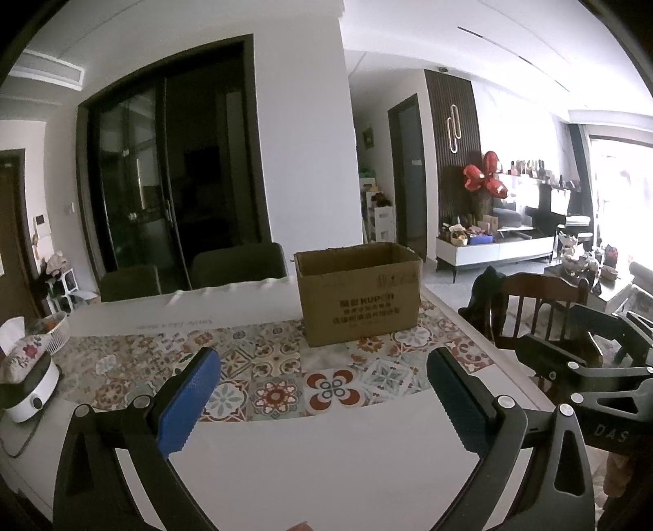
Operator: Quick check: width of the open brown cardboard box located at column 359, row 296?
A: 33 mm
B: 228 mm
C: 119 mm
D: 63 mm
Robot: B
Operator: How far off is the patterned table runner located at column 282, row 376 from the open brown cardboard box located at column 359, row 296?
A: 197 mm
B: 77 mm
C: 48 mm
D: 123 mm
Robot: A
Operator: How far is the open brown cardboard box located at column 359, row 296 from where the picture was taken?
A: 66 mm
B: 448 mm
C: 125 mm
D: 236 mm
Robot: B
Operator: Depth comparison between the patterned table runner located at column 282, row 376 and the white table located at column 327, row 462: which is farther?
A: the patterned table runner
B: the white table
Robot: A
